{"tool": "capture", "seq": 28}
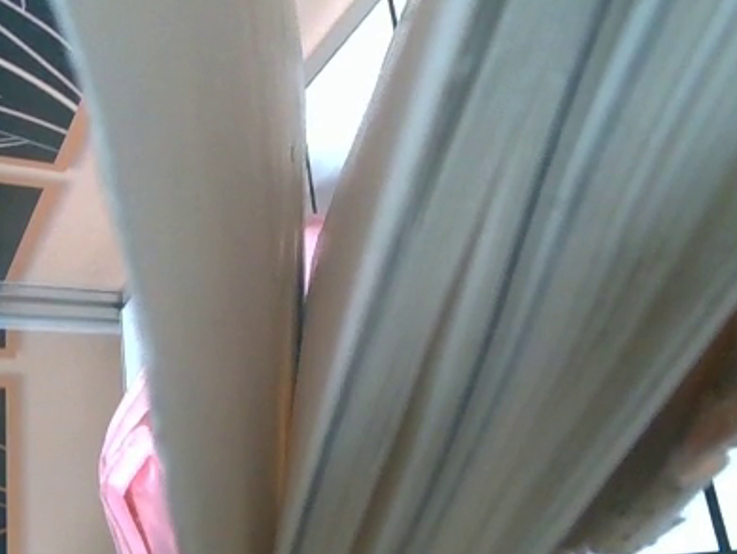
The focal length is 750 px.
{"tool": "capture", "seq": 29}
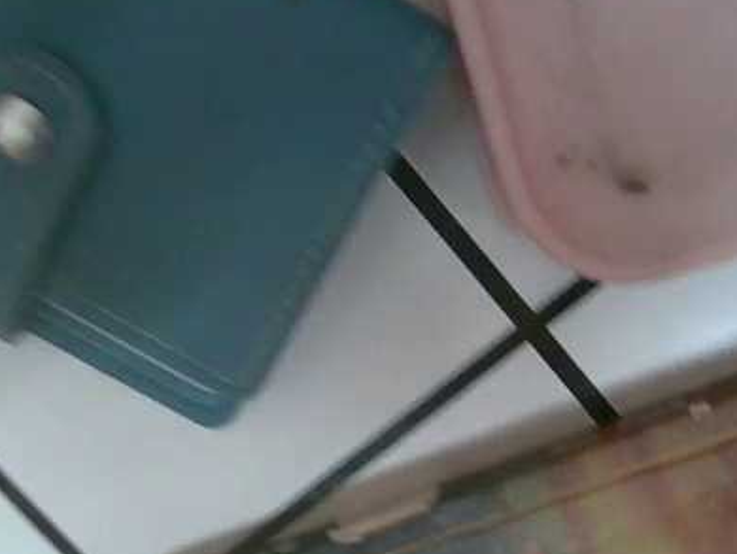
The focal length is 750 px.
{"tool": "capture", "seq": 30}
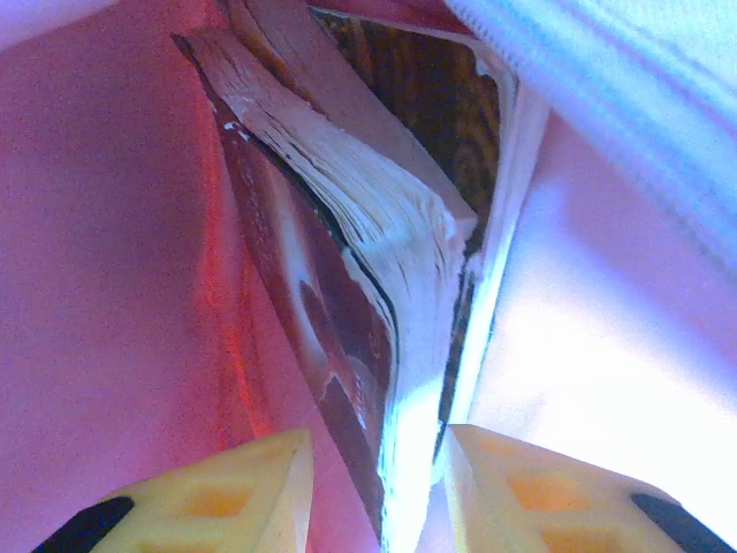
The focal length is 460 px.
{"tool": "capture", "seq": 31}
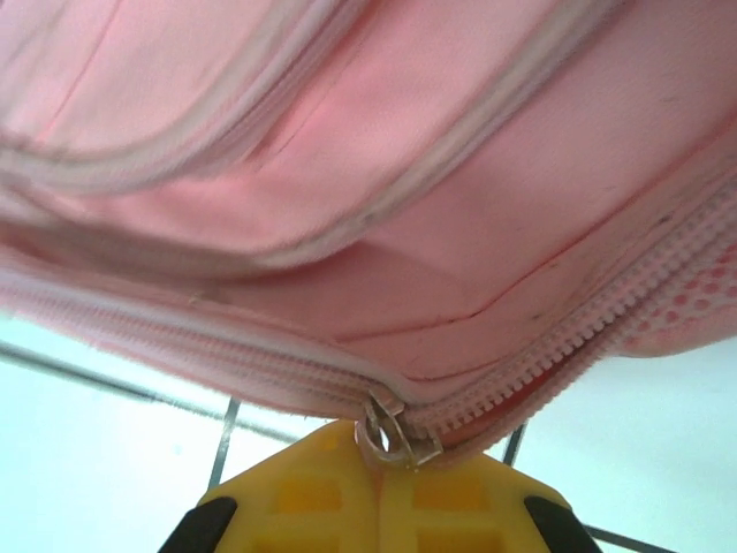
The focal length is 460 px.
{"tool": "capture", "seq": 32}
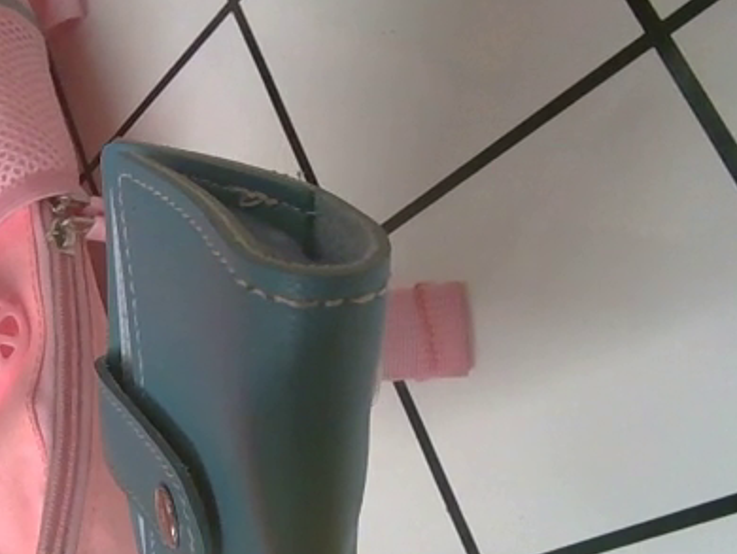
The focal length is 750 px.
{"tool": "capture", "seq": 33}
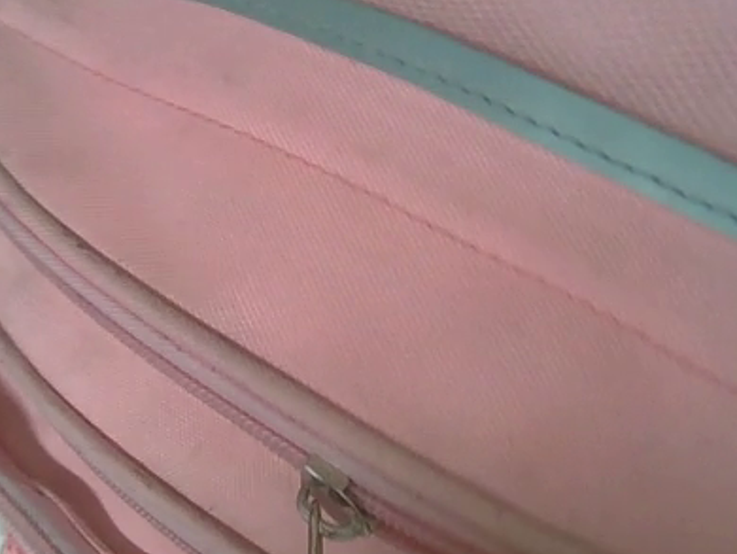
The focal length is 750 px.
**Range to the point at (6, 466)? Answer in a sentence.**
Seen from the camera, the point at (6, 466) lies at a depth of 15.4 cm.

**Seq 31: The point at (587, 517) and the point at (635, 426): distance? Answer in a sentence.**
The Euclidean distance from the point at (587, 517) to the point at (635, 426) measures 3.6 cm.

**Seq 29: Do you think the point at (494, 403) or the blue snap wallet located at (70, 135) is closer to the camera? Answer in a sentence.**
Of the blue snap wallet located at (70, 135) and the point at (494, 403), the one nearer the lens is the blue snap wallet located at (70, 135).

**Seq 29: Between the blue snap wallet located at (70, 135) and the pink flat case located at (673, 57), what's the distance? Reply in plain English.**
Straight-line distance, the blue snap wallet located at (70, 135) to the pink flat case located at (673, 57): 9.4 cm.

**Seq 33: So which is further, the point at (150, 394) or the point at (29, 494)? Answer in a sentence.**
Comparing the point at (150, 394) with the point at (29, 494), the object at greater depth is the point at (29, 494).

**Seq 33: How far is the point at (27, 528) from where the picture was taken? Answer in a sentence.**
The image puts the point at (27, 528) at a depth of 14.9 cm.

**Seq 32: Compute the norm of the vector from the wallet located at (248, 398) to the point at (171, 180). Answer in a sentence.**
The estimated distance from the point at (171, 180) to the wallet located at (248, 398) is 3.3 cm.

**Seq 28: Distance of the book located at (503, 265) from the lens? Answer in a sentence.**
The book located at (503, 265) has a depth from the camera of 5.3 cm.

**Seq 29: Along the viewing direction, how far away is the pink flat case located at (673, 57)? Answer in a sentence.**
From where the picture was taken, the pink flat case located at (673, 57) is about 12.3 cm away.

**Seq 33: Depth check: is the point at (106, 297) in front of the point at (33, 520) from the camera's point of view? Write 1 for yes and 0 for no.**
1

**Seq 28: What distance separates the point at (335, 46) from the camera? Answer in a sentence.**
From the lens, the point at (335, 46) is about 45.8 cm away.

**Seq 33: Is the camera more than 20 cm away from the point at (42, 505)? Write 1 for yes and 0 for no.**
0

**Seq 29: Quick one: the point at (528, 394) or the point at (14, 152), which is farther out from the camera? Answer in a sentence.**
For the point at (14, 152) versus the point at (528, 394), the deeper object is the point at (528, 394).

